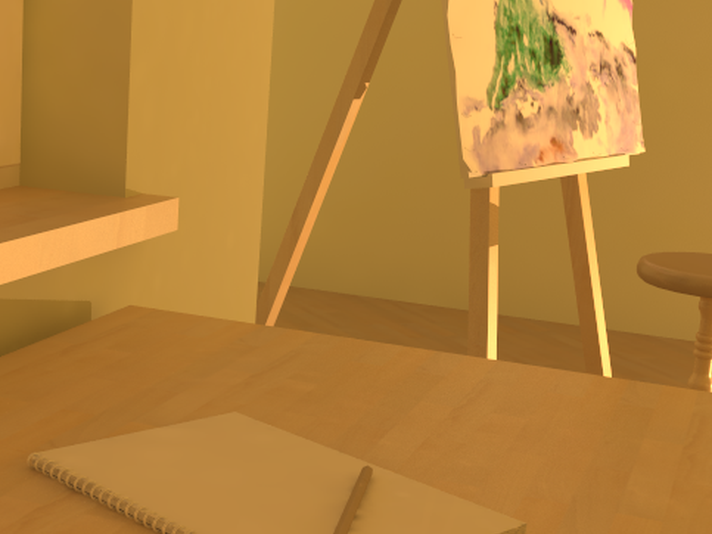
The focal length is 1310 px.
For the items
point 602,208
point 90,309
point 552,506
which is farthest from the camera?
point 602,208

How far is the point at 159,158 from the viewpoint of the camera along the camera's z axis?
162 cm

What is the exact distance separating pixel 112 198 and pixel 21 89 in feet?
0.56

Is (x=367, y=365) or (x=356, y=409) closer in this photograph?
(x=356, y=409)

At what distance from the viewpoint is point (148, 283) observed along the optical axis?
5.37 feet

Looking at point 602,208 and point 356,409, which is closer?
point 356,409

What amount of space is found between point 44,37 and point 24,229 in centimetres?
35

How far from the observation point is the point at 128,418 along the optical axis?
1.10 m

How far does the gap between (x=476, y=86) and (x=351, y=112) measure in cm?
70

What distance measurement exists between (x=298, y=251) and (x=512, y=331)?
1265mm

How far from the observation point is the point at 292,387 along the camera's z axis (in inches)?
48.5

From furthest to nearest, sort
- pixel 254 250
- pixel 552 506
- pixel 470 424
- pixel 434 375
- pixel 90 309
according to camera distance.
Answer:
pixel 254 250
pixel 90 309
pixel 434 375
pixel 470 424
pixel 552 506

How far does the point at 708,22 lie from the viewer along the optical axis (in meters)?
4.63

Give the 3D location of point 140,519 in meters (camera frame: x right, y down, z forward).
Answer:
(-0.15, 0.17, 0.88)

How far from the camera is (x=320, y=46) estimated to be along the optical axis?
16.6 feet

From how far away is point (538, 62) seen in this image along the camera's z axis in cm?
322

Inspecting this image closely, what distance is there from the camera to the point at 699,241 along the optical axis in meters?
4.75

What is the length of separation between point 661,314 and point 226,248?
3.23 metres

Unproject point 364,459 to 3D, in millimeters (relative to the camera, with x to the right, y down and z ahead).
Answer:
(7, 154, 1047)

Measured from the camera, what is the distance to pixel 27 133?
5.16 ft

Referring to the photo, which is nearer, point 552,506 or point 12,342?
point 552,506

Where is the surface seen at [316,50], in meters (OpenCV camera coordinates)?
(-0.16, -0.83, 5.06)

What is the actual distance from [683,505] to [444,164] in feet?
13.2
